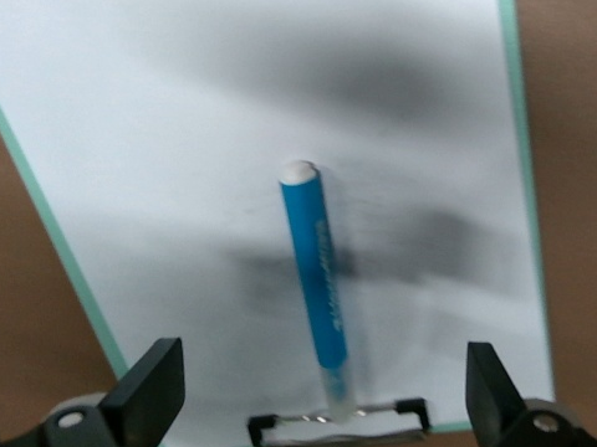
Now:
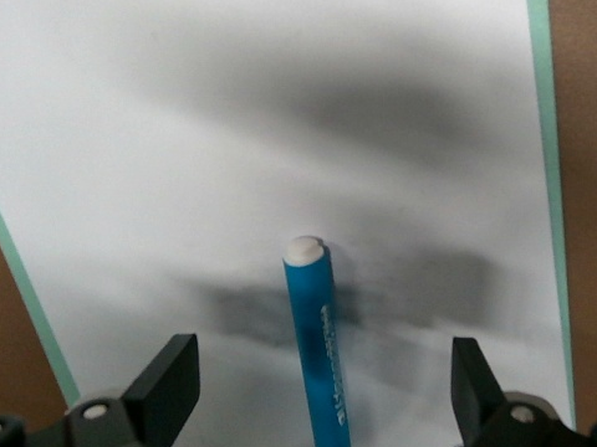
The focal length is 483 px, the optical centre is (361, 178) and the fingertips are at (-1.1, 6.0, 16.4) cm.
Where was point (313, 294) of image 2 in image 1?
[307, 211]
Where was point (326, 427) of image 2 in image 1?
[324, 334]
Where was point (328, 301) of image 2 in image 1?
[321, 217]
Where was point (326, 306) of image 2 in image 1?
[319, 221]
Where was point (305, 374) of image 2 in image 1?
[304, 291]
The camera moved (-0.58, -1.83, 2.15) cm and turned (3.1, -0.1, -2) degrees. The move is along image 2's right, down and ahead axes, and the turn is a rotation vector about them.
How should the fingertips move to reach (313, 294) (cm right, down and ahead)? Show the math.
In image 1: (307, 211)
Lens distortion: small
With the camera's turn undone = (307, 211) rotated by (-3.1, 0.1, 2) degrees = (306, 235)
Parallax in y = 235 - 294 = -59 px
Pixels from centre = 235 - 178 = 57 px
Depth = (focal length * move down - pixels from centre * move ahead) / parallax = (483 * (-1.83) - 57 * 2.15) / (-59) = (-883.89 - 122.55) / (-59) = -1006.44 / (-59) = 17.1 cm
Right of the camera = (x - centre x) * depth / focal length = (313 - 361) * 17.1 / 483 = -1.7 cm
Down from the camera = (y - centre y) * depth / focal length = (294 - 178) * 17.1 / 483 = 4.1 cm
From the fingertips = (right, down, depth) - fingertips = (-1.7, 4.1, 17.1) - (-1.1, 6.0, 16.4) = (-0.6, -1.9, 0.7) cm
Between the fingers? maybe
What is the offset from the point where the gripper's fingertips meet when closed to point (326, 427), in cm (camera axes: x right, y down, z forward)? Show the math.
In image 1: (324, 334)
Lens distortion: small
With the camera's turn undone = (324, 334) rotated by (-3.1, 0.1, 2) degrees = (318, 362)
Parallax in y = 362 - 427 = -65 px
Pixels from centre = 362 - 178 = 184 px
Depth = (focal length * move down - pixels from centre * move ahead) / parallax = (483 * (-1.83) - 184 * 2.15) / (-65) = (-883.89 - 395.6) / (-65) = -1279.49 / (-65) = 19.7 cm
Right of the camera = (x - centre x) * depth / focal length = (326 - 361) * 19.7 / 483 = -1.4 cm
Down from the camera = (y - centre y) * depth / focal length = (427 - 178) * 19.7 / 483 = 10.2 cm
From the fingertips = (right, down, depth) - fingertips = (-1.4, 10.2, 19.7) - (-1.1, 6.0, 16.4) = (-0.3, 4.2, 3.3) cm
Between the fingers? no
